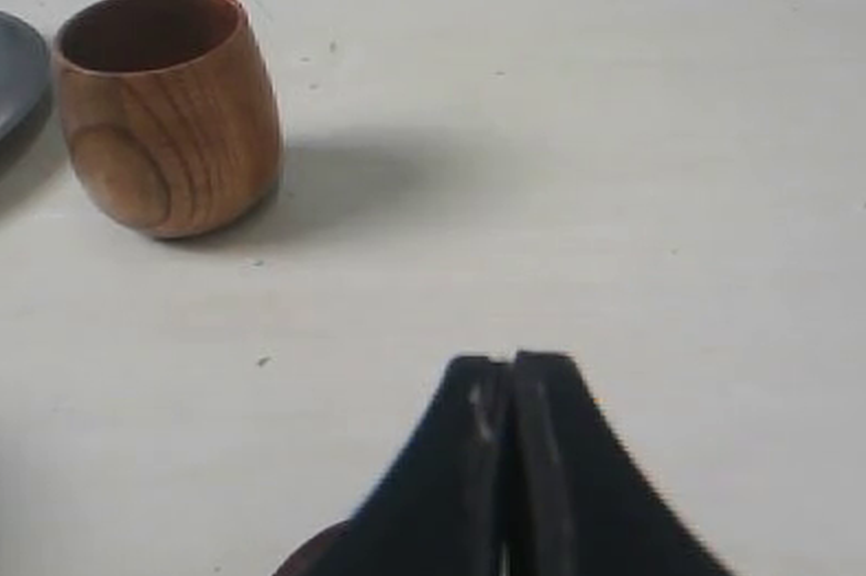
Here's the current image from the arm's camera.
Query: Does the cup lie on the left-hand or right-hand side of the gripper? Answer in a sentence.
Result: The cup is positioned to the gripper's left.
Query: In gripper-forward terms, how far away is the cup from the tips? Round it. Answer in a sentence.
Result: Projected onto the approach axis, the distance from the fingertips to the cup comes to 24 cm.
